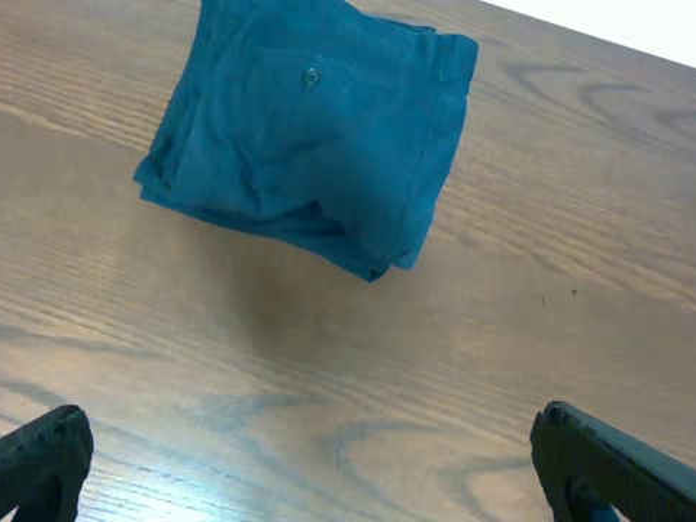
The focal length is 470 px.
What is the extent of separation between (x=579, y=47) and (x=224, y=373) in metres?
0.588

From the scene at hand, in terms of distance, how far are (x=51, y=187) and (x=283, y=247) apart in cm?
22.2

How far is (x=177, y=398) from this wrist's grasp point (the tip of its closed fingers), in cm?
32.6

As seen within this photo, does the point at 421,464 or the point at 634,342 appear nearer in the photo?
the point at 421,464

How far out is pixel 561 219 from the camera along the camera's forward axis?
1.712 ft

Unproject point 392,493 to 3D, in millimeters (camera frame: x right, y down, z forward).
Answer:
(36, 193, 393)

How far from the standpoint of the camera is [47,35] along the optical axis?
46.9 cm

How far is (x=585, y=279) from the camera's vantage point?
0.502 metres

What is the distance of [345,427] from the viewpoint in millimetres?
402

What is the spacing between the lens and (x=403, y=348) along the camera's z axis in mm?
436

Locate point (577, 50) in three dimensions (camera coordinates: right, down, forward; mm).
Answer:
(290, -268, 617)

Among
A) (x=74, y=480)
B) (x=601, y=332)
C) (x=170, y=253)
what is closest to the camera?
(x=74, y=480)

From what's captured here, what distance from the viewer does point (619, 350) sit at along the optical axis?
482mm

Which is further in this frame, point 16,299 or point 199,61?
point 199,61

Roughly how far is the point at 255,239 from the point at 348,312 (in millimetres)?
110

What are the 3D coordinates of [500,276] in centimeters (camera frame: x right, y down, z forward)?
(15.1, 1.5, 48.3)

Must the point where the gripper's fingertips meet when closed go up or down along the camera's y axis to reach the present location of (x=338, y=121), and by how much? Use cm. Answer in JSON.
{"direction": "up", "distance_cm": 15.1}

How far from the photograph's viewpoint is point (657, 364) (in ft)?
1.595

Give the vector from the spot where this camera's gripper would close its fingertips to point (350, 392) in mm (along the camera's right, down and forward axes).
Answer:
(9, 81, 318)

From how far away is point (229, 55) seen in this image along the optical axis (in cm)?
41.5

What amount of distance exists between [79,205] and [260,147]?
0.179 metres

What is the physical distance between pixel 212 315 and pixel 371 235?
15.6cm

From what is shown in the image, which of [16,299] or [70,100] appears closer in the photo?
[16,299]

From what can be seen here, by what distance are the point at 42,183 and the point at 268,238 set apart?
21.6cm

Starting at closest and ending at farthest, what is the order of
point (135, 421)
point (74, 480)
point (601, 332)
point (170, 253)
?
point (74, 480), point (135, 421), point (170, 253), point (601, 332)

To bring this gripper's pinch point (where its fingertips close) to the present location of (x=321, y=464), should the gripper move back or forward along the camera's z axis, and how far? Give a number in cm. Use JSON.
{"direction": "forward", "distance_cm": 29.3}

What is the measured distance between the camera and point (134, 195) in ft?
1.411
